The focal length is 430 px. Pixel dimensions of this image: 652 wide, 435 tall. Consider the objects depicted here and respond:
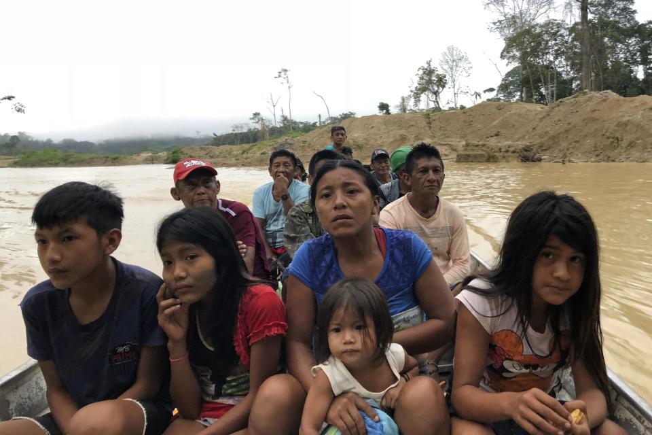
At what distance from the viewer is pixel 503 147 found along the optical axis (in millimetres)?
19922

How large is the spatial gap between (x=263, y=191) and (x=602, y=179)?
1172 centimetres

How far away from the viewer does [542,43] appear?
28203mm

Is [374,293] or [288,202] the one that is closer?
[374,293]

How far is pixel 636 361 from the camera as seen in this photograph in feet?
10.5

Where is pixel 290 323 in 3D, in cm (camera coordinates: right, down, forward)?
(-15, 45, 181)

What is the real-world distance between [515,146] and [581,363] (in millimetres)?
19925

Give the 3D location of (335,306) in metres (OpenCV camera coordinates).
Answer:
(0.03, 0.32, 1.54)

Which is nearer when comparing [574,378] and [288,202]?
[574,378]

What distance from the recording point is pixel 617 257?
5402 mm

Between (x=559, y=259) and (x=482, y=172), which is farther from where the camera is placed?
(x=482, y=172)

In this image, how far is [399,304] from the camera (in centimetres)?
185

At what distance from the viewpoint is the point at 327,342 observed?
1641mm

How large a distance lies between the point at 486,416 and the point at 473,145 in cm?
2140

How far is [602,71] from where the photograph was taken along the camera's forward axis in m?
29.2

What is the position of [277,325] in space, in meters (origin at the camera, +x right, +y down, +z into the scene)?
(-0.19, 0.43, 1.69)

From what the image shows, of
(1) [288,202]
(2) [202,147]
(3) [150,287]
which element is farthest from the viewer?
(2) [202,147]

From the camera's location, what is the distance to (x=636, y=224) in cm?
694

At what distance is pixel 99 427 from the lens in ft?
4.86

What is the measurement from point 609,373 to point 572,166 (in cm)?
1677

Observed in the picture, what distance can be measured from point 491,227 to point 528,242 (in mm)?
6664

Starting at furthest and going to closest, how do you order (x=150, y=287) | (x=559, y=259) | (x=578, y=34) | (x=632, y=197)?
(x=578, y=34), (x=632, y=197), (x=150, y=287), (x=559, y=259)

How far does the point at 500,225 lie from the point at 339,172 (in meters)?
6.76
